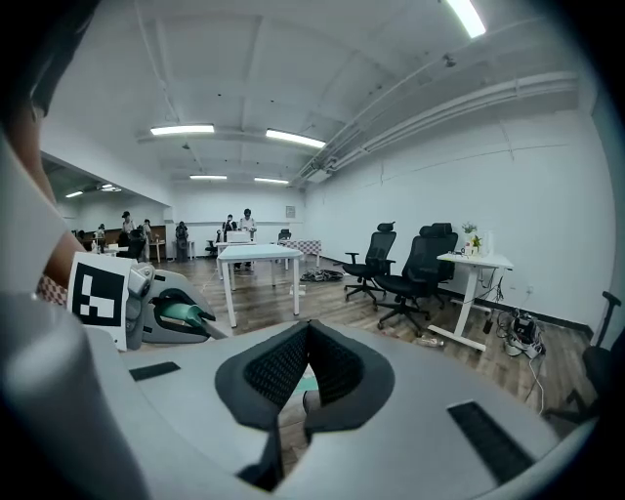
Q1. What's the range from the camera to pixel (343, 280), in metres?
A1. About 2.895 m.

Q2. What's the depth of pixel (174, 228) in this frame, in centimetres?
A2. I'd estimate 454.6 cm.

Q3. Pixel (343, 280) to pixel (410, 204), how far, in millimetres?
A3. Roughly 2001 mm.

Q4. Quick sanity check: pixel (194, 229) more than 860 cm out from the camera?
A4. No

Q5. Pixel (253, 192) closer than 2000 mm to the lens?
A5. No

